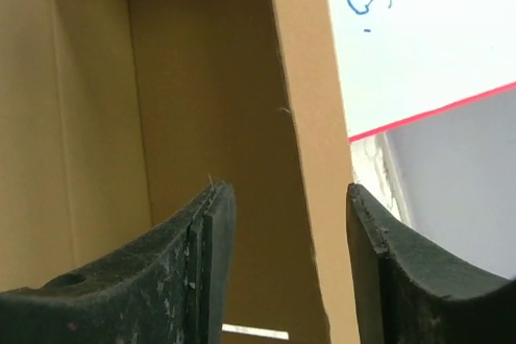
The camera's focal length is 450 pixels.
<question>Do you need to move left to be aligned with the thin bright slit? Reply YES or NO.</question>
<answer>YES</answer>
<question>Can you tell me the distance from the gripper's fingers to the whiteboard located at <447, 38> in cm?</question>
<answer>roughly 38.8cm</answer>
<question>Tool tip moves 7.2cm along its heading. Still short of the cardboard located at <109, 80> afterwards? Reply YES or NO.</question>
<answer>YES</answer>
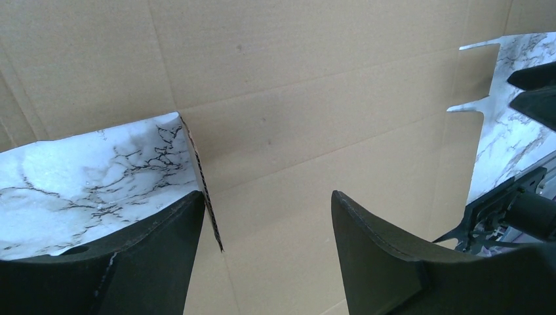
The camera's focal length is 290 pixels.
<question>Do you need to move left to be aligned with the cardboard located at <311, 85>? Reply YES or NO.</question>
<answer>NO</answer>
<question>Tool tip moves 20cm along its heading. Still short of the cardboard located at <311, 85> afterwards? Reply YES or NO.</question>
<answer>NO</answer>
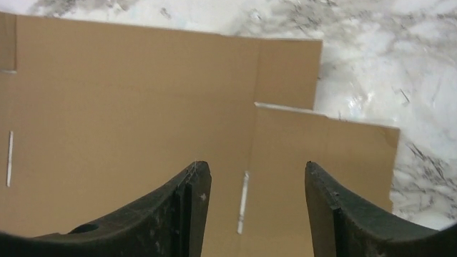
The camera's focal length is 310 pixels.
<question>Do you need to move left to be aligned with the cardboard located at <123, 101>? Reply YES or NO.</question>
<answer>YES</answer>
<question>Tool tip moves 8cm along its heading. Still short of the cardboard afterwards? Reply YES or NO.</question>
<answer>YES</answer>
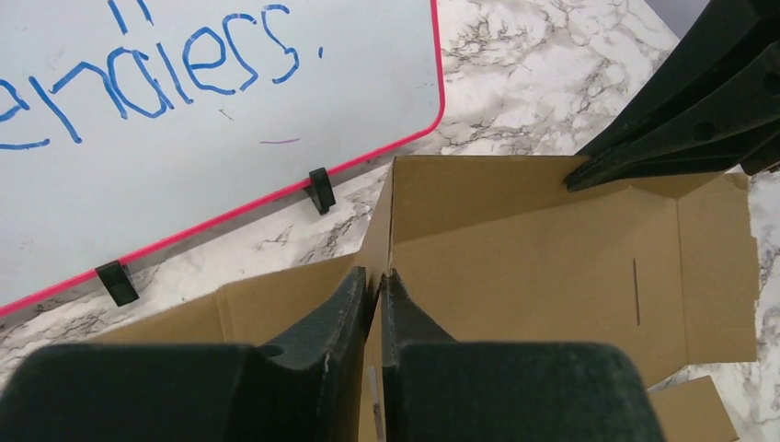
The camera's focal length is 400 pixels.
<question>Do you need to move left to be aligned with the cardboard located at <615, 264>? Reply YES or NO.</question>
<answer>NO</answer>
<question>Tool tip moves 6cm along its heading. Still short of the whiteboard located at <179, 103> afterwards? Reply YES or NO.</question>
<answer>YES</answer>
